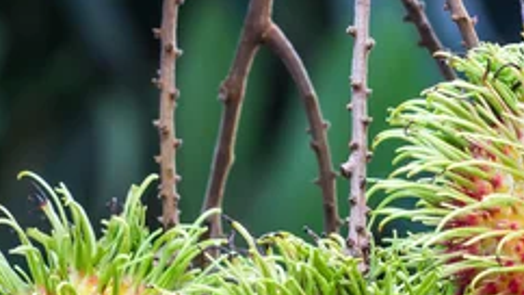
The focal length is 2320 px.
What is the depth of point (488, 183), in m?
0.351
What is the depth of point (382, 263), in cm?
34.8
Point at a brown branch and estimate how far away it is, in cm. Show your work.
Pixel: (312, 124)
Endpoints: (280, 27), (338, 228)
Size in the image = √((338 − 280)² + (228 − 27)²) = 209 px
Physical size ≈ 3.6 cm
Distance from the camera = focal length × physical size ÷ size in the image = 2320 × 3.6 ÷ 209 = 40.0 cm
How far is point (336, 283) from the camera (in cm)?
35.1
